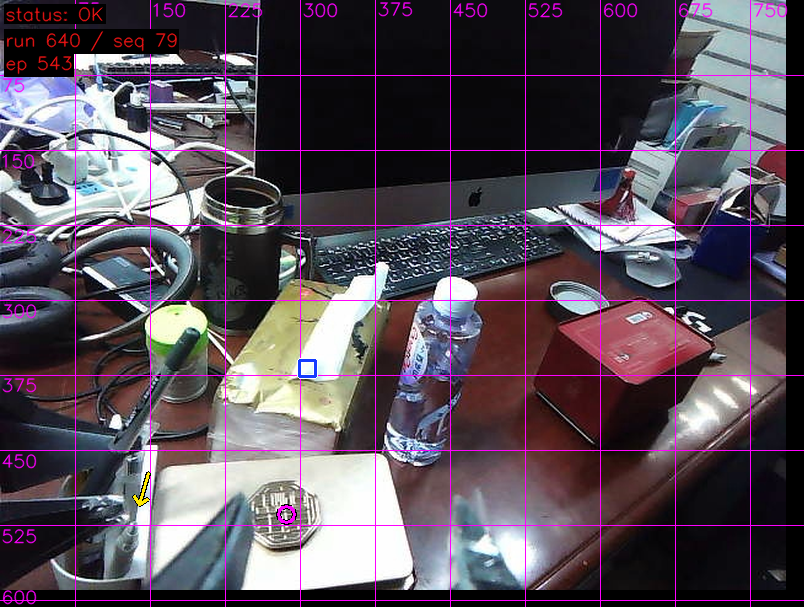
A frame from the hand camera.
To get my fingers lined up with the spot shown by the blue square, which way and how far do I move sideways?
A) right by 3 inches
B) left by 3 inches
B
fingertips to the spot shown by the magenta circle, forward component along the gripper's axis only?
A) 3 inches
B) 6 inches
B
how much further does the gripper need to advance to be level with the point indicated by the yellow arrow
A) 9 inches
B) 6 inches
B
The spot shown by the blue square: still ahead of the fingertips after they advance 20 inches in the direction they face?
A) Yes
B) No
B
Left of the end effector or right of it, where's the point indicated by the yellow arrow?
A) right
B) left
B
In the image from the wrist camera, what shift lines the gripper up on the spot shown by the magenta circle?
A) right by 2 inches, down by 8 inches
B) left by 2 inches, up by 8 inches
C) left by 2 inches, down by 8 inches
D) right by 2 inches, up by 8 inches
C
